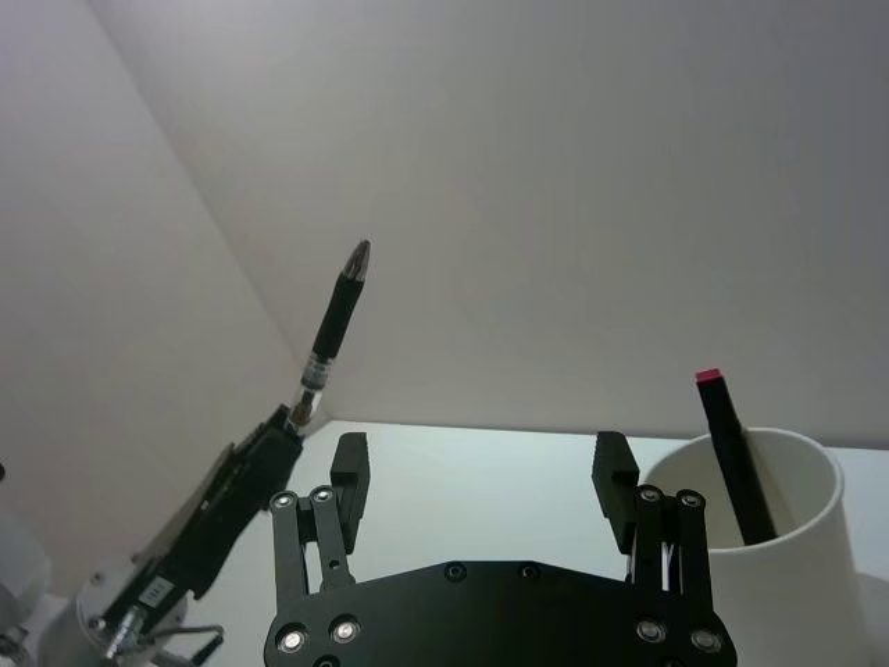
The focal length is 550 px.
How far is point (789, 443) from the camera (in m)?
0.263
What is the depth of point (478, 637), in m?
0.105
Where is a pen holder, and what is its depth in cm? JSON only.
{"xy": [785, 591], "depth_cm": 21.9}
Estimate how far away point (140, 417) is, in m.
0.783
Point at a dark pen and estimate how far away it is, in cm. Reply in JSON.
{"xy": [350, 284], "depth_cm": 22.5}
